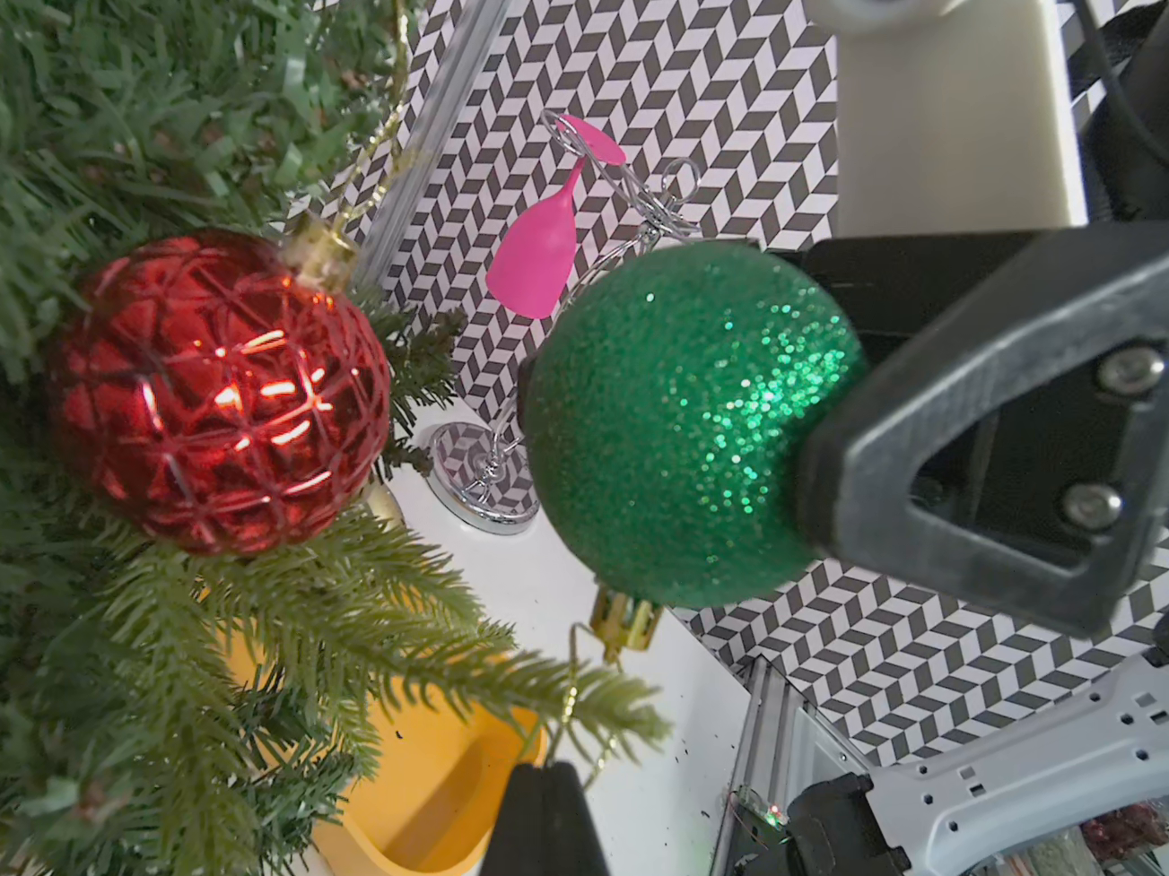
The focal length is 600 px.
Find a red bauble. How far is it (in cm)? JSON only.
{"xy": [219, 375], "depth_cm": 8.9}
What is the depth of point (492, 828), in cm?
7.7
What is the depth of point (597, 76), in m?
0.658
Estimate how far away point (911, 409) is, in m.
0.079
